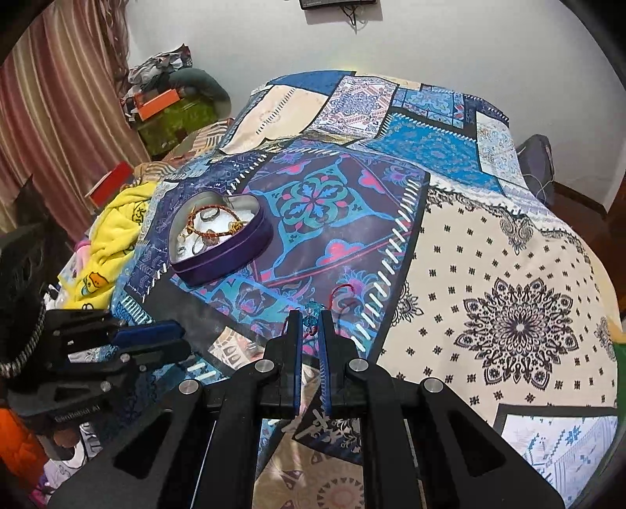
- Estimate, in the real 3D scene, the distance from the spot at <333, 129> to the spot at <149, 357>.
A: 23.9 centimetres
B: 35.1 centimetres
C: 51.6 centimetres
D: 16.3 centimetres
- C
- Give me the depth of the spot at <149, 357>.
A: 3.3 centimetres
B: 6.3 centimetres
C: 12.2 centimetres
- C
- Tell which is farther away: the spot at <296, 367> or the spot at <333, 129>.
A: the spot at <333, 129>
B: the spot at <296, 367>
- A
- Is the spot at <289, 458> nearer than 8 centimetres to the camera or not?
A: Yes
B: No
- B
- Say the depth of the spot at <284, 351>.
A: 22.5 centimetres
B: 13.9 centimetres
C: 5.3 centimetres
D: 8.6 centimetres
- D
